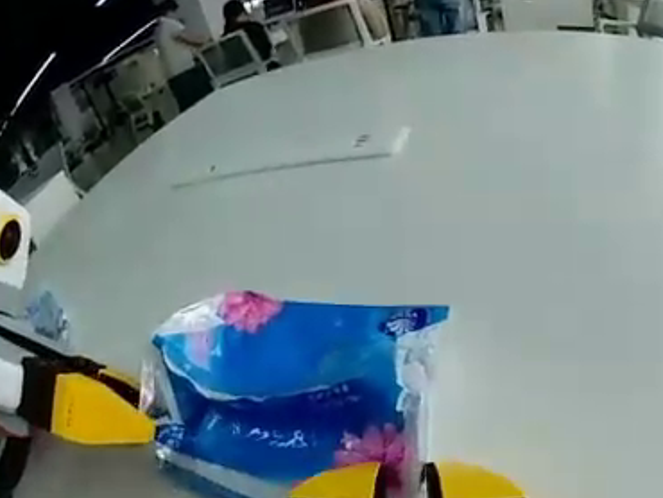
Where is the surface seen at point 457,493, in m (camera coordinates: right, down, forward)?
(0.029, 0.059, 0.074)

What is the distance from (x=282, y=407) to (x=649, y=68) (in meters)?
0.629

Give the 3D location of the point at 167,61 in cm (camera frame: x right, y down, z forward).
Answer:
(-154.5, -171.2, 291.3)

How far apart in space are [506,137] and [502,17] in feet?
9.198

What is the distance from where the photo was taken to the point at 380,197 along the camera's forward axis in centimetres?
27.0

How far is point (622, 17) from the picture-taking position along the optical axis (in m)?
1.984

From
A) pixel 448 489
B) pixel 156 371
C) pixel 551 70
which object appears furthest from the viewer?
pixel 551 70

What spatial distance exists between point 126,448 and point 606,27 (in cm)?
298.2

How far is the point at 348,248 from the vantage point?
0.237m

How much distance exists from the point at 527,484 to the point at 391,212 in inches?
7.40

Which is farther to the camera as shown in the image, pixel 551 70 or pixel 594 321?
pixel 551 70

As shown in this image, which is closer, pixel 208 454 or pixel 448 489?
pixel 448 489

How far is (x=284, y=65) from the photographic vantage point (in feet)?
9.811

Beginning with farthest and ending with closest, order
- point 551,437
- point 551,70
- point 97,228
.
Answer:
1. point 97,228
2. point 551,70
3. point 551,437

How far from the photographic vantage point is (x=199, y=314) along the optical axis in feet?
0.643

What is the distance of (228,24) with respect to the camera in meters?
2.719

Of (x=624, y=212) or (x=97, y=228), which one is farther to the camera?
(x=97, y=228)

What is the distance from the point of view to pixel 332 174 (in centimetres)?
32.6

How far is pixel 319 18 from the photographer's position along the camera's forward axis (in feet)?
6.221

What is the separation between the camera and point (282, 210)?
30.6 centimetres

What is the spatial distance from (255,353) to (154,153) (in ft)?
2.209

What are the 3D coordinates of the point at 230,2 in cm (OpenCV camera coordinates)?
(-98.2, -217.6, 274.5)

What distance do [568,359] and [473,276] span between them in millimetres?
67
